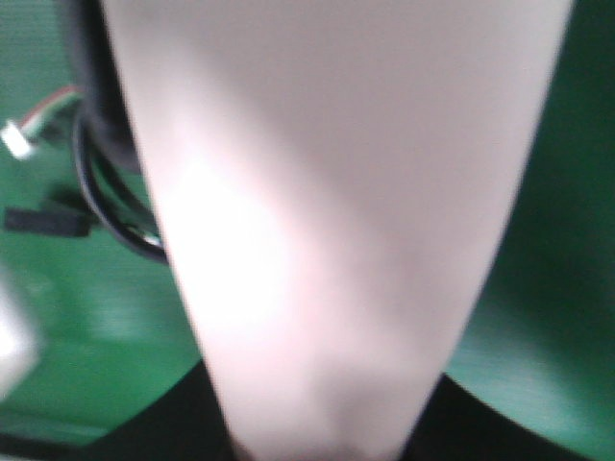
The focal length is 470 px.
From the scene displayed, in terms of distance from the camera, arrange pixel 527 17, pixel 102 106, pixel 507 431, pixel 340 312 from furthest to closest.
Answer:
pixel 340 312 > pixel 102 106 > pixel 507 431 > pixel 527 17

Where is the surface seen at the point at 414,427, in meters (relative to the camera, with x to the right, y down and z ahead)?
(0.015, 0.029, 0.066)

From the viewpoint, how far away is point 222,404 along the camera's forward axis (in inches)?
2.89

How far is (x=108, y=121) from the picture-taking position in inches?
3.86

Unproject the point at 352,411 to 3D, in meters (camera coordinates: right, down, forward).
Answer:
(0.007, 0.029, 0.071)

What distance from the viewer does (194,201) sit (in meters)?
0.06

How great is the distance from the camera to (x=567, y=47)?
12.4 cm

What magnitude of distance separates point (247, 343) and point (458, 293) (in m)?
0.03

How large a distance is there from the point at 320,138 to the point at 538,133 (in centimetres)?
10.8

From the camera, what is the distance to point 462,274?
63 millimetres

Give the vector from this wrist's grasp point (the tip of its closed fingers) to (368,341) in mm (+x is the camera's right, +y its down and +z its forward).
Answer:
(18, 6, 17)

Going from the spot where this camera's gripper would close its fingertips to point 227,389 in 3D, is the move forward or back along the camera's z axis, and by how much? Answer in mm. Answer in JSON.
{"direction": "back", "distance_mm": 44}

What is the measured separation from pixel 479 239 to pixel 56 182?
169mm

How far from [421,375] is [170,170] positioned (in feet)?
0.15

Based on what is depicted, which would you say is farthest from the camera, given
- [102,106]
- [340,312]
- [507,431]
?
[340,312]

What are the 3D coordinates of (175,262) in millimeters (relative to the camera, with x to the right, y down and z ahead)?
(-19, 7, 69)

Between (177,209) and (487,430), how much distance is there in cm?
5.1

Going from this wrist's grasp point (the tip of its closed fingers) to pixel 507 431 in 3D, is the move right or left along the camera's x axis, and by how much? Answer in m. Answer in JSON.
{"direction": "right", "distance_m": 0.031}

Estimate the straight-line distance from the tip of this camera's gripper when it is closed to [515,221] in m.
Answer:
0.08

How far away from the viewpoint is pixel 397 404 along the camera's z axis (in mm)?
73

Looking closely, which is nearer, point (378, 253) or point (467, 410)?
point (378, 253)

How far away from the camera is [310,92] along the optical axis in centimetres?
5.1

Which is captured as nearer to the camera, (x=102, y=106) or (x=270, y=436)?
(x=270, y=436)

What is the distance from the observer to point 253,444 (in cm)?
6.1

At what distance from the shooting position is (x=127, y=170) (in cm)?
16.7
